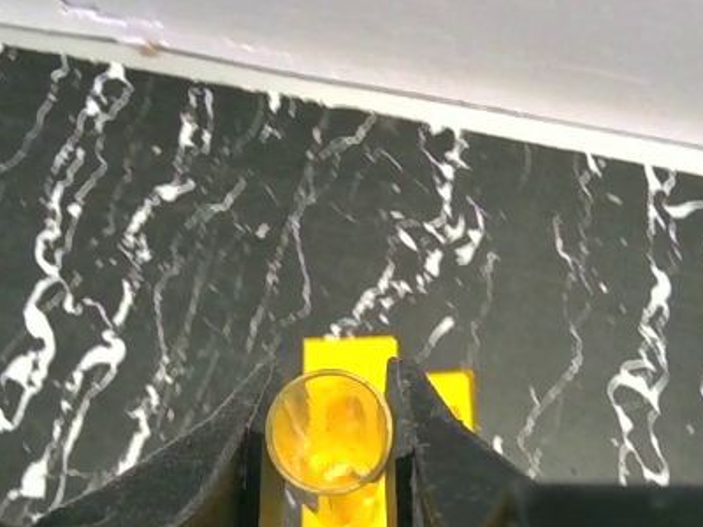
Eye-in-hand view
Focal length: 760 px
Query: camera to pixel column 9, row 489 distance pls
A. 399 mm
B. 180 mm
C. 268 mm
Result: A
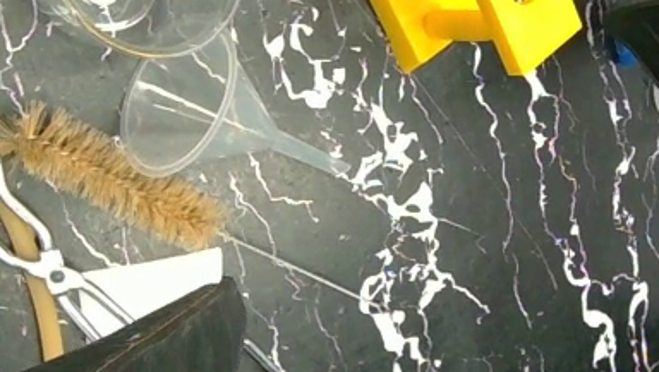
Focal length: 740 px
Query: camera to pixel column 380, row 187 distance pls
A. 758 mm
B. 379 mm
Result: B
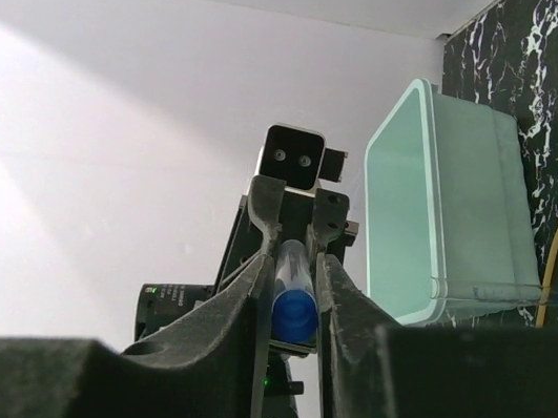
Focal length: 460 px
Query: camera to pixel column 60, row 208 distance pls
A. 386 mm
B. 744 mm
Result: B
